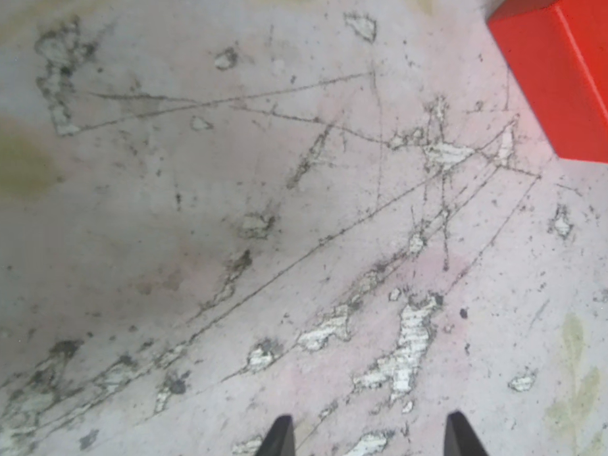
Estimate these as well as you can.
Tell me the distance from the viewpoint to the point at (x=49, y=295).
about 0.117m
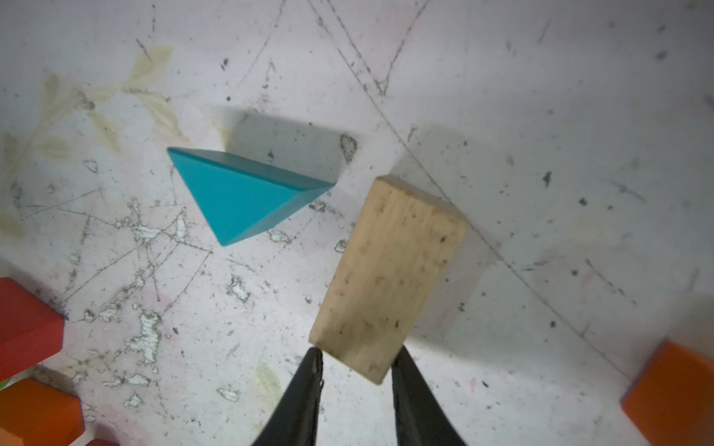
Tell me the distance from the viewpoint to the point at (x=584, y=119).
about 0.082m
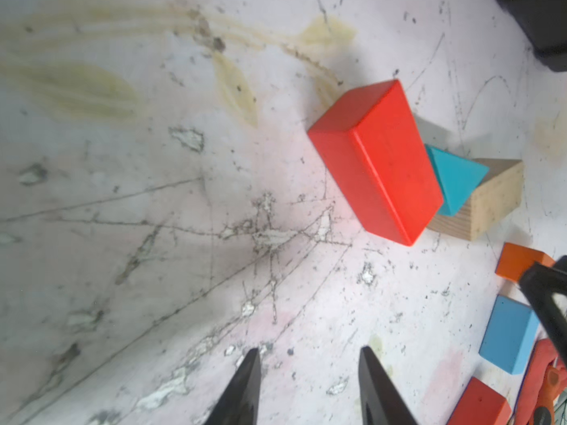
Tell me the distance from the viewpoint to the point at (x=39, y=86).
about 0.077m
